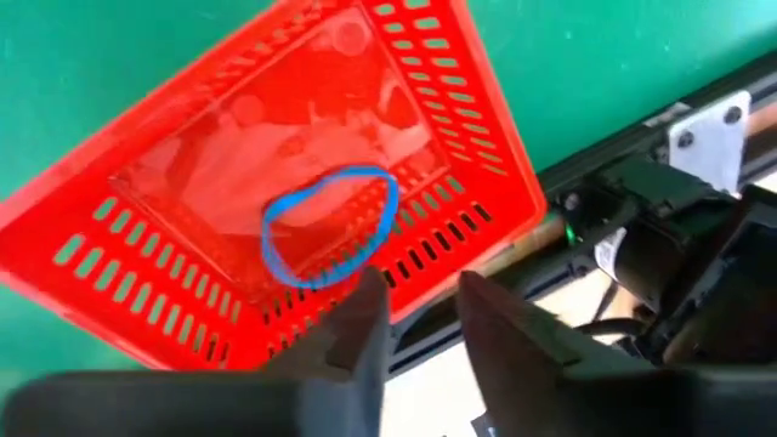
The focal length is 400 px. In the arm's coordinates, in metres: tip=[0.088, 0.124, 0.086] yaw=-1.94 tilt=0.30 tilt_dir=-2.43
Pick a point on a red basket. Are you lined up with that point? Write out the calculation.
Red basket: pixel (302, 179)
Spot straight below the gripper: (364, 171)
Offset right in the image ≈ -0.028 m
Offset up in the image ≈ -0.001 m
Image right, in the arm's axes = (cos(yaw), sin(yaw)) = (cos(-1.94), sin(-1.94)) = (-0.361, -0.933)
Image up, in the arm's axes = (-sin(yaw), cos(yaw)) = (0.933, -0.361)
Move = offset right × image right + offset up × image up = -0.028 × (-0.361, -0.933) + (-0.001) × (0.933, -0.361) = (0.009, 0.026) m
New position = tip + move = (0.088, 0.124) + (0.009, 0.026) = (0.097, 0.150) m
Distance to move = √(0.009² + 0.026²) = 0.028 m
Lined up (within 0.02 m)? 0.028 ≥ 0.02, so no
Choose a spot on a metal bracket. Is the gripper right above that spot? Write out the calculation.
Metal bracket: pixel (712, 128)
Spot straight below the gripper: (364, 171)
Offset right in the image ≈ 0.188 m
Offset up in the image ≈ 0.011 m
Image right, in the arm's axes = (cos(yaw), sin(yaw)) = (cos(-1.94), sin(-1.94)) = (-0.361, -0.933)
Image up, in the arm's axes = (-sin(yaw), cos(yaw)) = (0.933, -0.361)
Move = offset right × image right + offset up × image up = 0.188 × (-0.361, -0.933) + 0.011 × (0.933, -0.361) = (-0.058, -0.179) m
New position = tip + move = (0.088, 0.124) + (-0.058, -0.179) = (0.030, -0.055) m
Distance to move = √((-0.058)² + (-0.179)²) = 0.188 m
Lined up (within 0.02 m)? 0.188 ≥ 0.02, so no
